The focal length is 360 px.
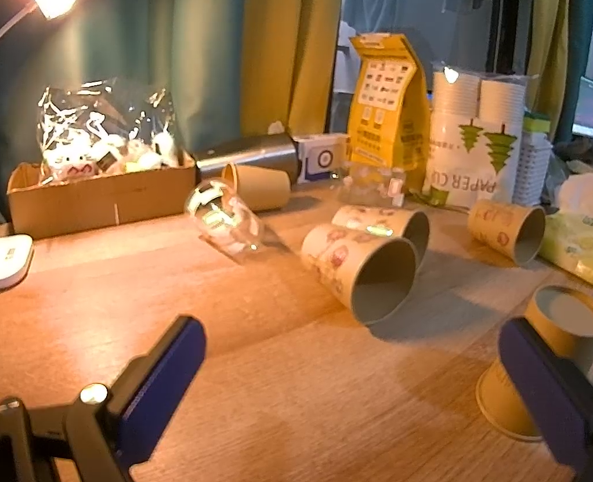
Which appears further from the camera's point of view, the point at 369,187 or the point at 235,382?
the point at 369,187

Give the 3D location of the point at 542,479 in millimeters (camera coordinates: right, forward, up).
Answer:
(134, 135, -143)

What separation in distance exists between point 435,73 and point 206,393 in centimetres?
51.4

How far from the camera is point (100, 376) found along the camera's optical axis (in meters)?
0.212

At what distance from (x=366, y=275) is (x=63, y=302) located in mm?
288

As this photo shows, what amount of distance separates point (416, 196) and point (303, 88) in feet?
0.856

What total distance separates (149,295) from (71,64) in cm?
35.4

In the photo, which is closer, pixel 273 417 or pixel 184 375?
pixel 184 375

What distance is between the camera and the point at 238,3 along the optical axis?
40.7cm

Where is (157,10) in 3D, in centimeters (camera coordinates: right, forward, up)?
(-23.1, 44.2, 35.0)

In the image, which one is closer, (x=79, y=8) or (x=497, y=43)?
(x=79, y=8)

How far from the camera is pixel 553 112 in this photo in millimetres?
1094

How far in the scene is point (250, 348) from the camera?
0.833 feet

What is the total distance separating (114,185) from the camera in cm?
41.0

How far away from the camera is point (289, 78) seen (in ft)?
1.768

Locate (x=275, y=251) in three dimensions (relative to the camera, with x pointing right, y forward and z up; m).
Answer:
(-0.023, 0.392, -0.011)

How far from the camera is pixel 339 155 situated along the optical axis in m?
0.640

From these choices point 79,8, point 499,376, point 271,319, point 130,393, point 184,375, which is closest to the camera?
point 130,393

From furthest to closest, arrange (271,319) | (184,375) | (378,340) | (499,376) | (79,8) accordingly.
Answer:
(79,8), (271,319), (378,340), (499,376), (184,375)

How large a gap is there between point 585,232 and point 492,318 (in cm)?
19.2

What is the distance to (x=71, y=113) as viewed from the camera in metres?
0.399

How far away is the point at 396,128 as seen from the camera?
511mm

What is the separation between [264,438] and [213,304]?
14.0cm
